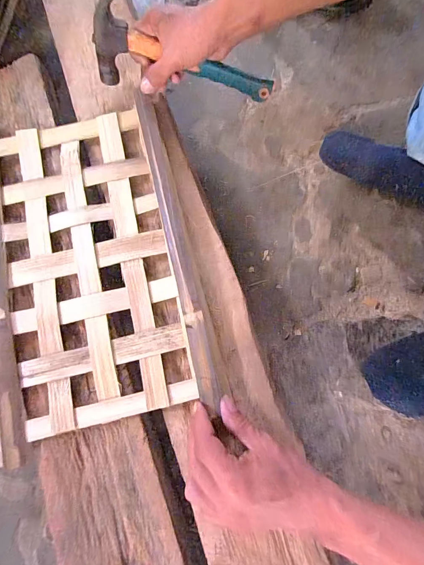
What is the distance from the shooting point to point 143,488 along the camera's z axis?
0.315 metres

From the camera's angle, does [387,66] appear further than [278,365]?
Yes

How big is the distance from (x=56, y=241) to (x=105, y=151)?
0.126 meters

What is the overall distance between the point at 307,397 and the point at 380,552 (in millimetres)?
154

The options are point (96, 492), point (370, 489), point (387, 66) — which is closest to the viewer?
point (96, 492)

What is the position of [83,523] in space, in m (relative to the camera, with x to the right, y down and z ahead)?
(-0.119, 0.224, 0.308)

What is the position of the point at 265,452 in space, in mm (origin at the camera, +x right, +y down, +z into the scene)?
(47, 148, 284)

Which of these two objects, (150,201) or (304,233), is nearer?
(150,201)

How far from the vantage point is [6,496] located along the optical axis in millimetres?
351

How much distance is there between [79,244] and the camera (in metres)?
0.366

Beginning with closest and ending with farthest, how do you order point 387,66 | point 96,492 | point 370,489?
point 96,492 → point 370,489 → point 387,66

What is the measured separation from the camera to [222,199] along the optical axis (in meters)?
0.432

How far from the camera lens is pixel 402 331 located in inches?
15.92

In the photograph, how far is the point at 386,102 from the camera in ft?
1.544

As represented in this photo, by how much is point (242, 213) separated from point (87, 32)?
0.314 m

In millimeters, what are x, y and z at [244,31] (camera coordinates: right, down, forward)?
(34, -260, 328)

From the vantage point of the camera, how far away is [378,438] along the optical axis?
389mm

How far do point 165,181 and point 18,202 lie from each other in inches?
6.90

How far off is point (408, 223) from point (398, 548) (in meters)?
0.363

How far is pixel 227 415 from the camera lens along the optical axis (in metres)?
0.303

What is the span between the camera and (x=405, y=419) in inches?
15.24

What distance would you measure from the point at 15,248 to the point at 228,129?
1.066ft

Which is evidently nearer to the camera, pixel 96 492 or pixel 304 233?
pixel 96 492
